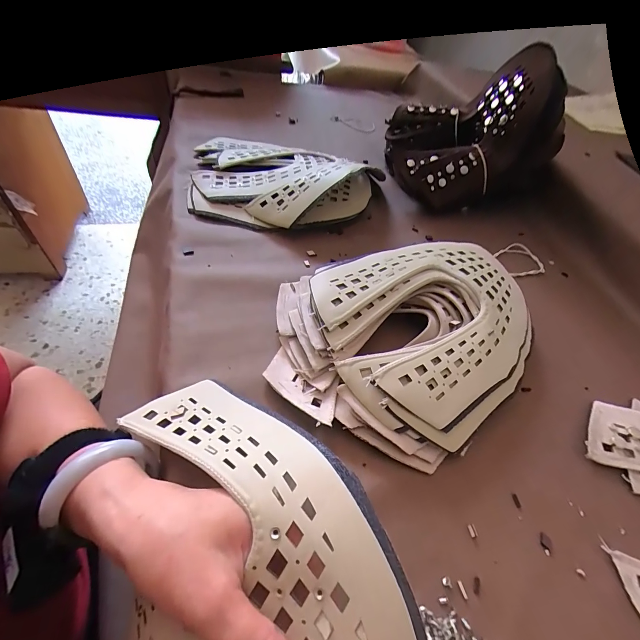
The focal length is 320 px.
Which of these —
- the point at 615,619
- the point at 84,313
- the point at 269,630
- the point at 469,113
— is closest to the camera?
the point at 269,630

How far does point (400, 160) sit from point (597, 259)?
1.050 feet

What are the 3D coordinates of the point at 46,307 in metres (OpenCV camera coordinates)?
(-0.899, -0.041, 1.053)

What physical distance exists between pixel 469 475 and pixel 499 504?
29 mm

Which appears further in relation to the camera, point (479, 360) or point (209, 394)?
point (479, 360)

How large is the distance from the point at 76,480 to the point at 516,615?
302mm

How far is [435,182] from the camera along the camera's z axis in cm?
46.7

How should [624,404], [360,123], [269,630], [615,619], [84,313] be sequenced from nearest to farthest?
1. [269,630]
2. [615,619]
3. [624,404]
4. [360,123]
5. [84,313]

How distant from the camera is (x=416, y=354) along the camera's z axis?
11.16 inches

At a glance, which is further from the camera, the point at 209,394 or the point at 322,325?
the point at 322,325

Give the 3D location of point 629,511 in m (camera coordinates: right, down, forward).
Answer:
(0.261, 0.161, 0.270)

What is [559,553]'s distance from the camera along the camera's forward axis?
0.24 metres

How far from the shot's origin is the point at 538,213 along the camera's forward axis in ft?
1.62

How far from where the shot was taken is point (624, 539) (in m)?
0.26

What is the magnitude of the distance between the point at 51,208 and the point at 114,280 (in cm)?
30.4

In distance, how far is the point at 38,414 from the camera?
24.7cm

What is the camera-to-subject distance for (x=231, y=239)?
40.1 cm

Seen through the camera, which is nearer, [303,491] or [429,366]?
[303,491]

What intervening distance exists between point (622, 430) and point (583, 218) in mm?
323

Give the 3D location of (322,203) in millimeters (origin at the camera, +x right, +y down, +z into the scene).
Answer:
(3, -155, 428)

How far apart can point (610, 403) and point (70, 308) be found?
53.07 inches

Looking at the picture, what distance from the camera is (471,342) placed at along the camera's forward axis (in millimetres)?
299

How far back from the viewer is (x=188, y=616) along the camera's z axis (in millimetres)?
146
